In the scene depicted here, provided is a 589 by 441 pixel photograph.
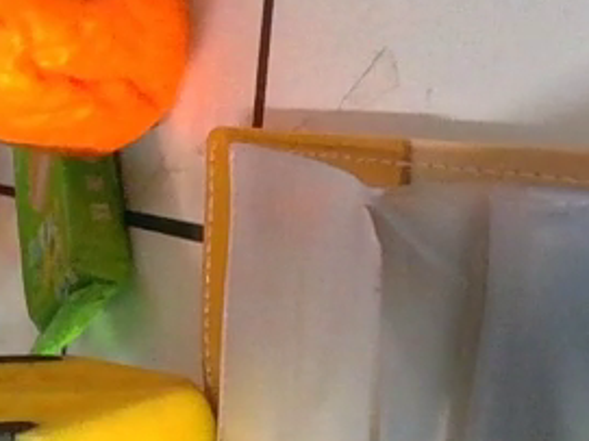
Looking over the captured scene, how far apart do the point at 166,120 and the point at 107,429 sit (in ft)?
0.267

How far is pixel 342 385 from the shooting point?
0.436 feet

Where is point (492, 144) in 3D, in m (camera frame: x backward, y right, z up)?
(-0.115, 0.027, 0.010)

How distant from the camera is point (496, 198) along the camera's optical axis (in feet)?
0.353

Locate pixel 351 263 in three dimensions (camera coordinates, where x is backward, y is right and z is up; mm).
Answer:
(-132, 9, -7)

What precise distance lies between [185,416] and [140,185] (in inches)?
2.84

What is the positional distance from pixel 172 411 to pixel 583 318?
0.086m

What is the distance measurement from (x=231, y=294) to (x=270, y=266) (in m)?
0.014

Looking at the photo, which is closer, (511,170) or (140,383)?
(511,170)

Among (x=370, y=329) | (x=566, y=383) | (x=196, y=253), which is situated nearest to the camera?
(x=566, y=383)

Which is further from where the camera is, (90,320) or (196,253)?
(90,320)

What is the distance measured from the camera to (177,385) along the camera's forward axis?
0.163 m

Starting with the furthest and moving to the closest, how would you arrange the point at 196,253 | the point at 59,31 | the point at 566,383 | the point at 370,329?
the point at 196,253 → the point at 59,31 → the point at 370,329 → the point at 566,383

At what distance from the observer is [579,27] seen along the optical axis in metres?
0.104

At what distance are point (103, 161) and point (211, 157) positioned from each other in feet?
0.178

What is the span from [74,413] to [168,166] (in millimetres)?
70

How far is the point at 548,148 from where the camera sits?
0.349 feet

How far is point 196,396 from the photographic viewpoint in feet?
0.537

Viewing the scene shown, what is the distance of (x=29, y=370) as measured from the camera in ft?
0.573

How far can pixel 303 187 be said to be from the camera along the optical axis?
0.146 metres

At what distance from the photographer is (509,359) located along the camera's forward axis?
10.4cm

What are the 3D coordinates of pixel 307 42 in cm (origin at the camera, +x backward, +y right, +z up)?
(-15.4, 0.2, 3.2)

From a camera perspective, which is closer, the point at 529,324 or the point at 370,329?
the point at 529,324
